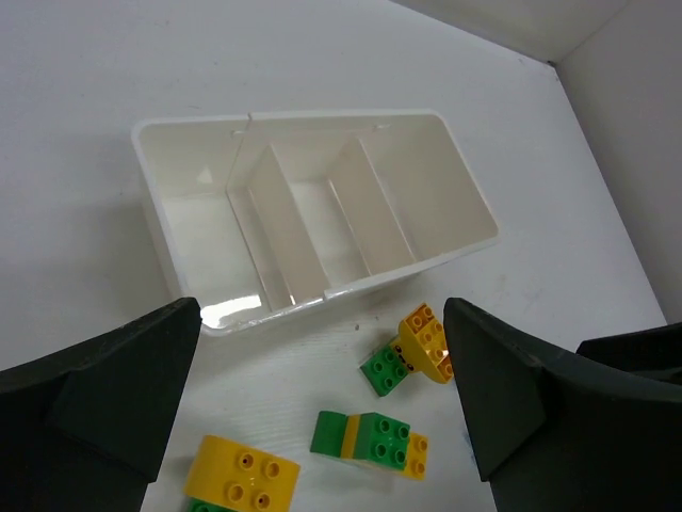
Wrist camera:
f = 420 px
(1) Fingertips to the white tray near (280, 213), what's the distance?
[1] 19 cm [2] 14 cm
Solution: [1] 19 cm
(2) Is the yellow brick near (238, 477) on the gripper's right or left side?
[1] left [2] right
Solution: [1] left
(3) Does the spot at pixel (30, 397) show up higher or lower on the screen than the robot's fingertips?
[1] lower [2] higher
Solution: [1] lower
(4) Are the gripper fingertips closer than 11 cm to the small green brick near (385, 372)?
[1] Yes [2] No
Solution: [2] No
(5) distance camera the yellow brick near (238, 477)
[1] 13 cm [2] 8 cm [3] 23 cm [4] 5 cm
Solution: [3] 23 cm
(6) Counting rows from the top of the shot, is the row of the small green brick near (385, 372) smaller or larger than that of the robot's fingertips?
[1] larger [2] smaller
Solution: [1] larger
